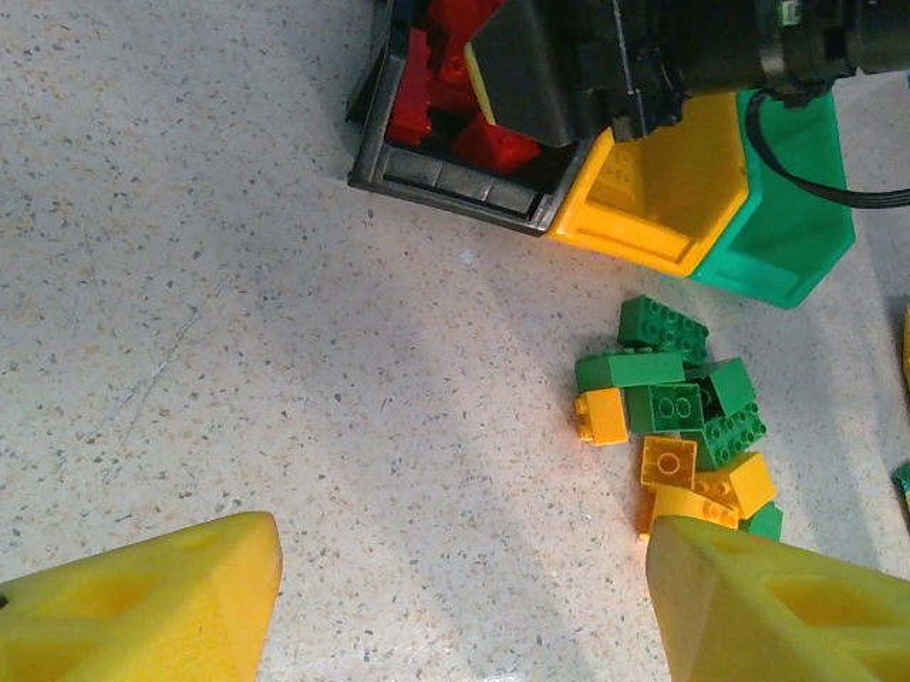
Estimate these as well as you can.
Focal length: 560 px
From the camera's own point of view, is the yellow container located at (651, 199) toward its left or right?
Answer:
right
To blur out the part of the yellow container located at (651, 199) for privacy, which half of the image should I blur, right or left?
Answer:
right
